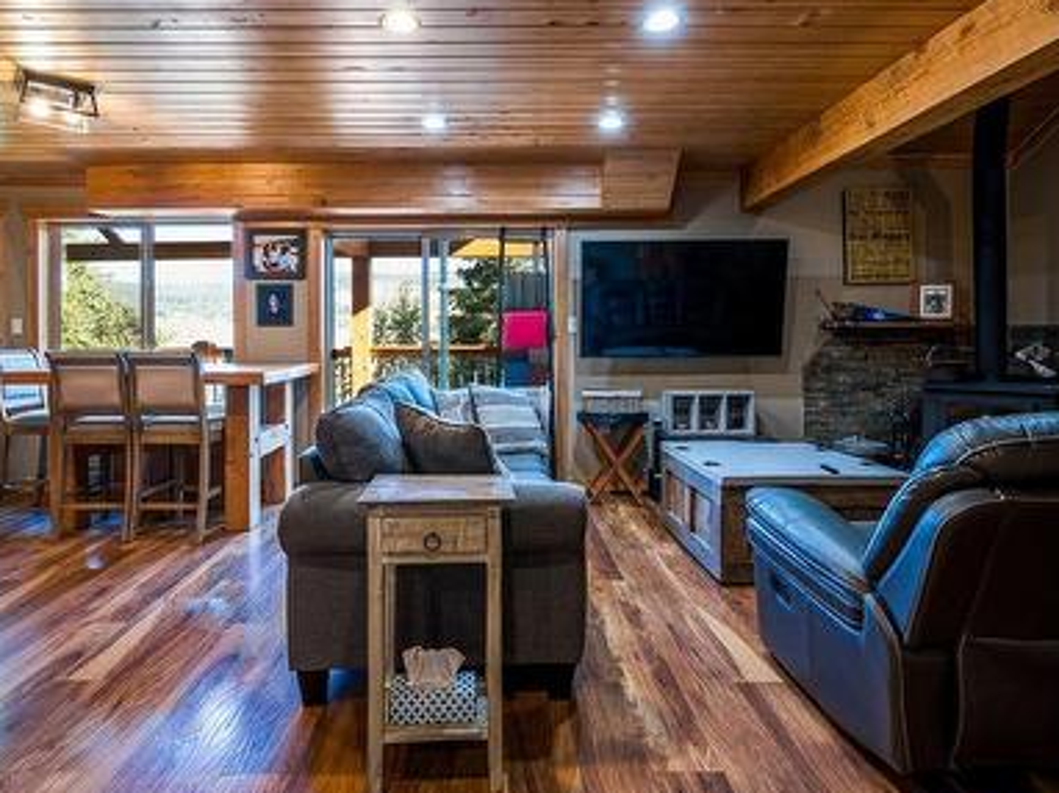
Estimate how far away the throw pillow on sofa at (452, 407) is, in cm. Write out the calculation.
Opposite edges: (435, 390), (475, 421)
True size ≈ 29.0 cm
Size in pixels = sqrt((475 - 435)^2 + (421 - 390)^2) = 51 px
Focal length ≈ 730 px
Distance from the camera = focal length * true size / size in pixels = 730 * 29.0 / 51 = 415.1 cm
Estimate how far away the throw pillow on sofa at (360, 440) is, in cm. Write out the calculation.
Opposite edges: (315, 440), (402, 440)
True size ≈ 27.4 cm
Size in pixels = 402 - 315 = 87 px
Distance from the camera = focal length * true size / size in pixels = 730 * 27.4 / 87 = 229.9 cm
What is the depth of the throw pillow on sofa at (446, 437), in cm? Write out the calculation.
Opposite edges: (401, 441), (489, 441)
True size ≈ 28.0 cm
Size in pixels = 489 - 401 = 88 px
Distance from the camera = focal length * true size / size in pixels = 730 * 28.0 / 88 = 232.3 cm
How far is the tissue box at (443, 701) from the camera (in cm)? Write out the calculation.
Opposite edges: (388, 699), (485, 699)
True size ≈ 26.6 cm
Size in pixels = 485 - 388 = 97 px
Distance from the camera = focal length * true size / size in pixels = 730 * 26.6 / 97 = 200.2 cm
